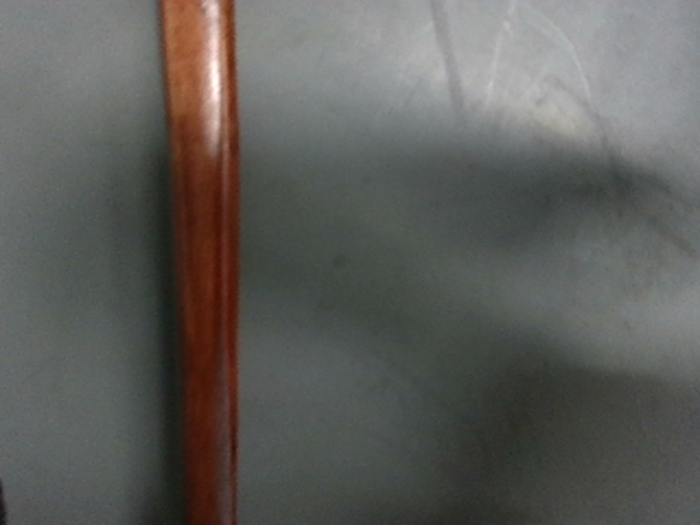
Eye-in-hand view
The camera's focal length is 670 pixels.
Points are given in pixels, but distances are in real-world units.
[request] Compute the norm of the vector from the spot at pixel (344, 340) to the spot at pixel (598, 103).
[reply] approx. 5.6 centimeters
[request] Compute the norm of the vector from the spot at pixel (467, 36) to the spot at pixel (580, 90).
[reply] approx. 2.0 centimeters
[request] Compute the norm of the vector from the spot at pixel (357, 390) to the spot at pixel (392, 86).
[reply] approx. 5.0 centimeters
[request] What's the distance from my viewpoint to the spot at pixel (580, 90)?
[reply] approx. 10.7 centimeters
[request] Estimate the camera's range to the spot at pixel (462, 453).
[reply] approx. 11.4 centimeters
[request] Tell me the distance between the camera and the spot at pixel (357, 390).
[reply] approx. 11.2 centimeters
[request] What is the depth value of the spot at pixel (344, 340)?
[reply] approx. 11.1 centimeters
